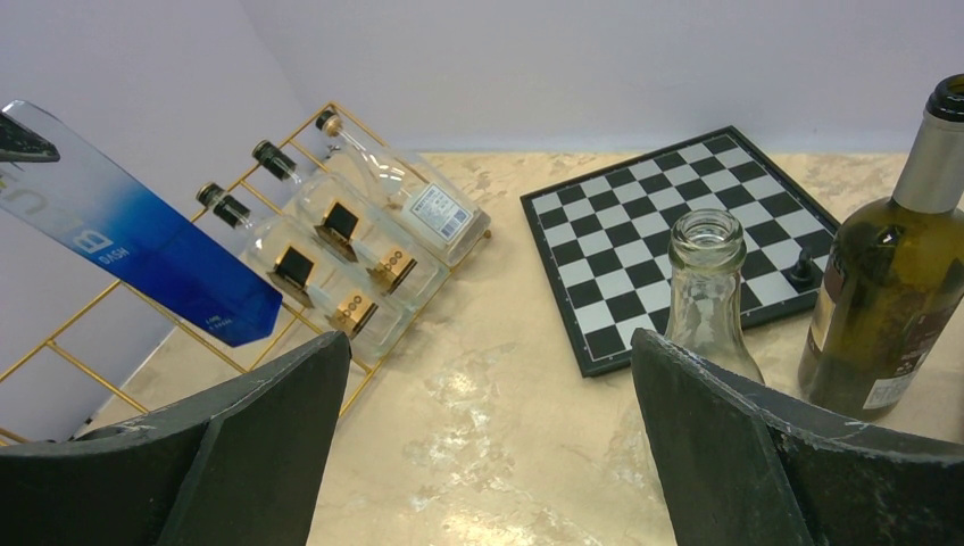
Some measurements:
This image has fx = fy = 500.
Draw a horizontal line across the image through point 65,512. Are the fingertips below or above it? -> above
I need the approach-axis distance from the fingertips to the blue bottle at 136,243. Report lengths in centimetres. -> roughly 23.1 cm
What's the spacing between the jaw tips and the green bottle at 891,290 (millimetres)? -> roughly 289 mm
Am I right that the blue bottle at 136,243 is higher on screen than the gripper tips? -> yes
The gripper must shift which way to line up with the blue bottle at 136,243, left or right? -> left
